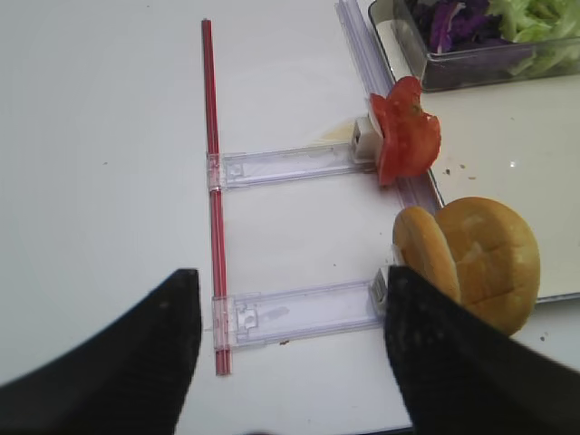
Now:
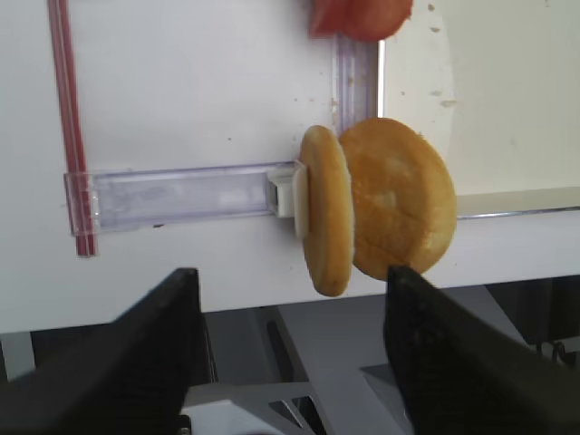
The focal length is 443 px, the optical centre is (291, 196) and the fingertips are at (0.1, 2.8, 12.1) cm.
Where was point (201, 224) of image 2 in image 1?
[319, 338]
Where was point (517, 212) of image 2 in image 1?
out of view
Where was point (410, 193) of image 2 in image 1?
[488, 230]
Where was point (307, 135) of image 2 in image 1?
[397, 217]
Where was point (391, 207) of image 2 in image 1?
[479, 253]
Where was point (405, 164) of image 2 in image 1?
[475, 214]
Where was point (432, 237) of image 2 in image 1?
[520, 252]
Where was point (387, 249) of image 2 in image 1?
[492, 293]
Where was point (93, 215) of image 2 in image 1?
[231, 332]
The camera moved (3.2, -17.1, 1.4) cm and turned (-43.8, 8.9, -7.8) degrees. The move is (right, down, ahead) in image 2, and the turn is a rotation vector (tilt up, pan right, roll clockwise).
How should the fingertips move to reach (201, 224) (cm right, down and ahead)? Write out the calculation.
Same point in image 1: (319, 338)
Lens distortion: small
Corrected for the turn = (319, 338) rotated by (43.8, -8.9, 7.8) degrees = (251, -23)
Parallax in y = -23 - 224 = -247 px
Pixels from centre = -23 - 196 = -219 px
Depth = (focal length * move down - pixels from centre * move ahead) / parallax = (443 * (-17.1) - (-219) * 1.4) / (-247) = (-7575.3 - (-306.6)) / (-247) = -7268.7 / (-247) = 29.4 cm
Right of the camera = (x - centre x) * depth / focal length = (201 - 291) * 29.4 / 443 = -6.0 cm
Down from the camera = (y - centre y) * depth / focal length = (224 - 196) * 29.4 / 443 = 1.9 cm
Offset = (right, down, depth) - fingertips = (-6.0, 1.9, 29.4) - (0.1, 2.8, 12.1) = (-6.1, -0.9, 17.3) cm
If I closed now, would that point be between the fingertips? no
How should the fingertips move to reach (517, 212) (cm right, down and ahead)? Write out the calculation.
Same point in image 1: out of view, so can't triangulate
Depth by eye: about 30.1 cm
Right of the camera = (x - centre x) * depth / focal length = (517 - 291) * 30.1 / 443 = 15.4 cm
Down from the camera = (y - centre y) * depth / focal length = (212 - 196) * 30.1 / 443 = 1.1 cm
Offset = (right, down, depth) - fingertips = (15.4, 1.1, 30.1) - (0.1, 2.8, 12.1) = (15.3, -1.7, 18.0) cm
If I closed now, would that point be between the fingertips? no
